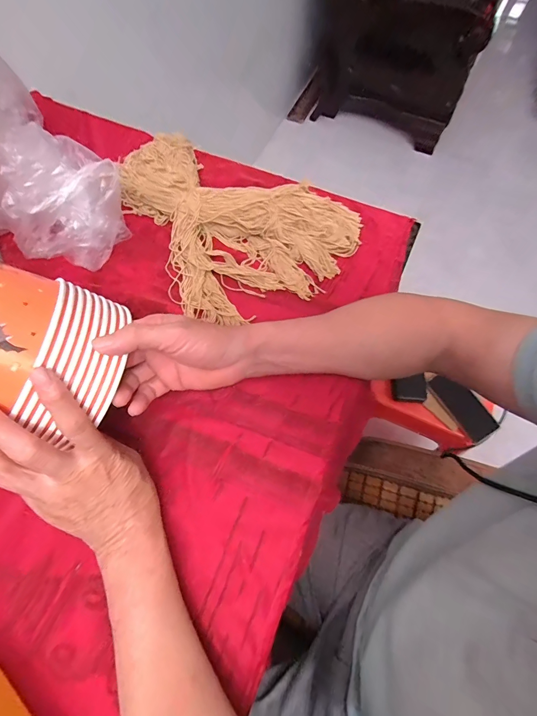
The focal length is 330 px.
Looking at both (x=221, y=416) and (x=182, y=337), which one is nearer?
(x=182, y=337)

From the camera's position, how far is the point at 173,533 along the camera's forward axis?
0.355 m

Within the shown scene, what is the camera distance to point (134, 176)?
514mm

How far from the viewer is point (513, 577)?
0.871ft

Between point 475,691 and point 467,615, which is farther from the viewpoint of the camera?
point 467,615

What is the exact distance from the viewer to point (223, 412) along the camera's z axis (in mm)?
408

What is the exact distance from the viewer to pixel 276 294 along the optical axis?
0.472 metres

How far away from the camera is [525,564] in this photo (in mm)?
261

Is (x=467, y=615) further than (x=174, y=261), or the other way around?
(x=174, y=261)

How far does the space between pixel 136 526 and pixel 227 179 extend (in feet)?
1.803

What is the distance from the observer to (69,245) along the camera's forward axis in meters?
0.465

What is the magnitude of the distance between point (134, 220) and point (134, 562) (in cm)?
47.7

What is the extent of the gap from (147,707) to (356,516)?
401mm

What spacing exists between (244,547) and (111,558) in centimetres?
12.9

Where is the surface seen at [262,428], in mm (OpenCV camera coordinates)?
(-7, 86, 403)

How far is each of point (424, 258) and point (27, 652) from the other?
172.6 centimetres

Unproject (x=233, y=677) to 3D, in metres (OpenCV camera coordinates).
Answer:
(-0.032, 0.292, 0.303)

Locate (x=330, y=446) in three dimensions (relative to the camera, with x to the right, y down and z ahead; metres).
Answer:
(0.074, 0.105, 0.394)

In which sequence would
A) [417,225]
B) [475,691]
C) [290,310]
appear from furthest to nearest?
[417,225] > [290,310] > [475,691]

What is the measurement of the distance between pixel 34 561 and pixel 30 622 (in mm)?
53

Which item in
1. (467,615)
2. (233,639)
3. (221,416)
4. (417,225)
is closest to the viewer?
(467,615)

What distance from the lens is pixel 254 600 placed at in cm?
33.1

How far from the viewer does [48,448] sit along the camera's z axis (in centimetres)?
27.2
